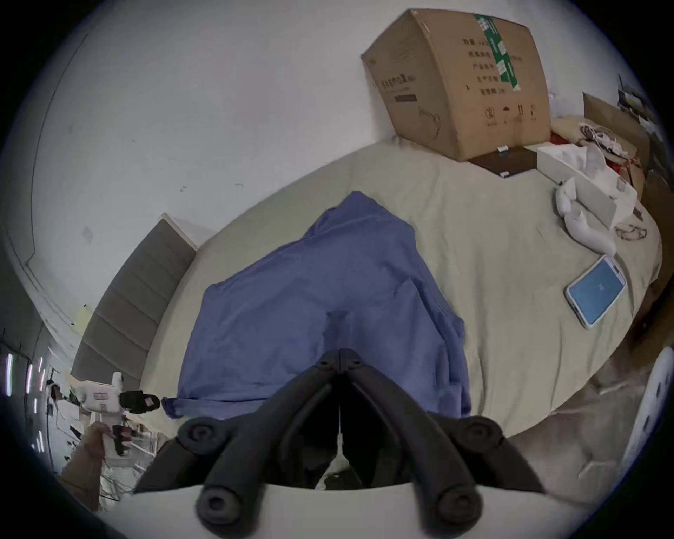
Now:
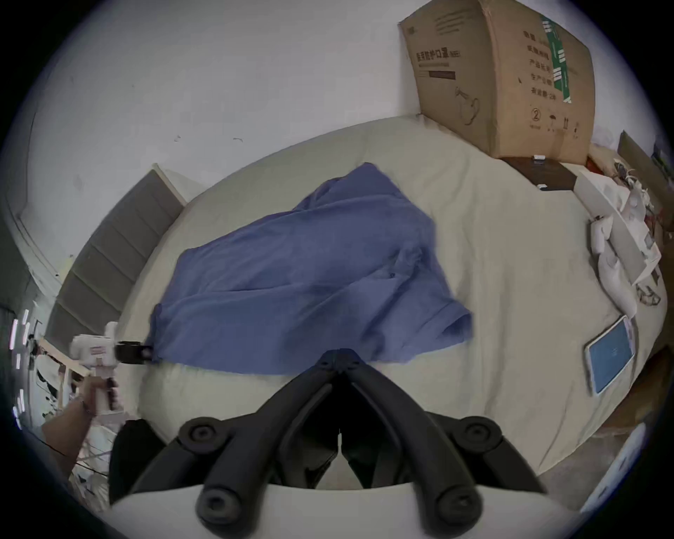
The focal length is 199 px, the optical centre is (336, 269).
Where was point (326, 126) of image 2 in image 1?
[315, 163]
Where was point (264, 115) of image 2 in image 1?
[260, 161]
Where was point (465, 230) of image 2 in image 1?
[438, 227]
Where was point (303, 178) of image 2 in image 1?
[304, 212]
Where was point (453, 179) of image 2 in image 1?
[426, 189]
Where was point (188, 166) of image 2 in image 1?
[196, 214]
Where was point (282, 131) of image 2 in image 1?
[277, 173]
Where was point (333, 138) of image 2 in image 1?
[324, 173]
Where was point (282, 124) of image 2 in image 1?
[276, 166]
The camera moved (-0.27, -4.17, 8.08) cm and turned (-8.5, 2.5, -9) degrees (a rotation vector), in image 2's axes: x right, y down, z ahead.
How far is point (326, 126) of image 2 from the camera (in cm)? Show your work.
In image 1: (315, 163)
Lens distortion: too large to triangulate
Depth ≈ 81.7 cm
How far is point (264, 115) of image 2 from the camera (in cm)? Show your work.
In image 1: (260, 161)
Lens distortion: too large to triangulate
Depth ≈ 74.3 cm
